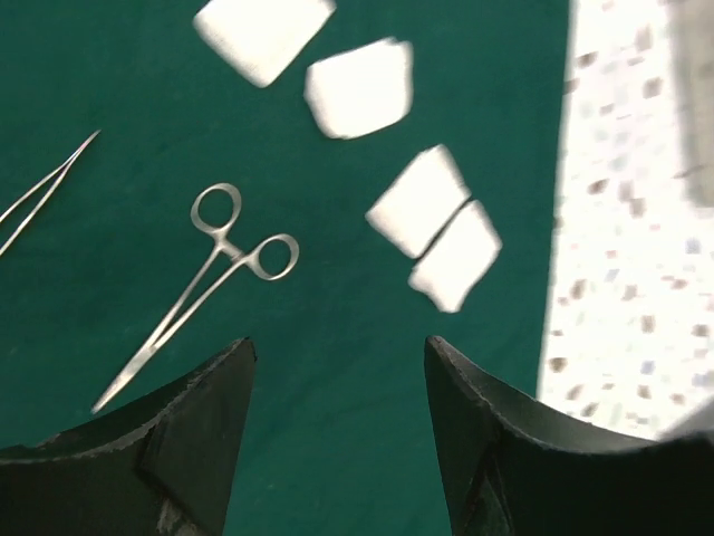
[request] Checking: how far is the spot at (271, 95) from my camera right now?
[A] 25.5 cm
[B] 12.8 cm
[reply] [A]
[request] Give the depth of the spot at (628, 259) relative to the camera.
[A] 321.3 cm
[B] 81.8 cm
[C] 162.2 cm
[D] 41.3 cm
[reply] [D]
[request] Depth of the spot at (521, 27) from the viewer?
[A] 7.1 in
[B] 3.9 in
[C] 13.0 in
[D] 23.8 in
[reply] [C]
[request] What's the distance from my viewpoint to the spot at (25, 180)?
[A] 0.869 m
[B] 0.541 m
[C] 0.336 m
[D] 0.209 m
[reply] [D]
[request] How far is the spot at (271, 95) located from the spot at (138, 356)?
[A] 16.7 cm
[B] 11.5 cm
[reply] [A]
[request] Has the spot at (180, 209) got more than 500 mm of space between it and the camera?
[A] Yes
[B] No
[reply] [B]
